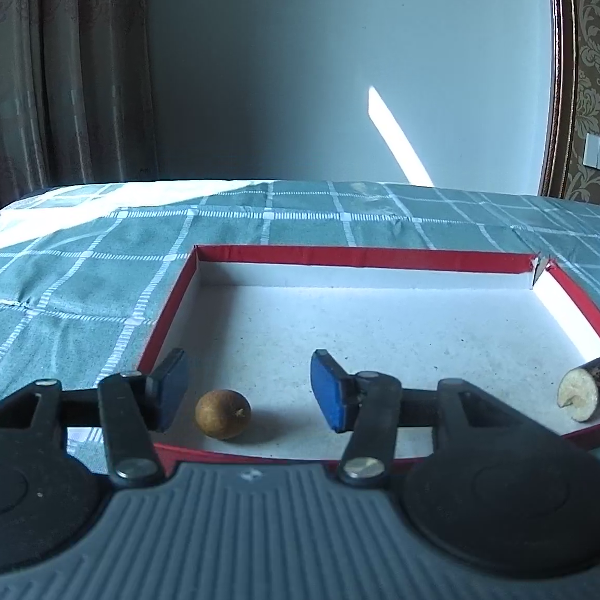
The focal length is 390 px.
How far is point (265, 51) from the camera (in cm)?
103.1
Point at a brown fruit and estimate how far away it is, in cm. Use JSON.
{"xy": [223, 413], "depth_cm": 17.4}
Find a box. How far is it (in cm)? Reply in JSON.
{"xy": [179, 298], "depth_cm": 26.2}
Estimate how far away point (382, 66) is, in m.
0.945
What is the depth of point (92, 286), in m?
0.320
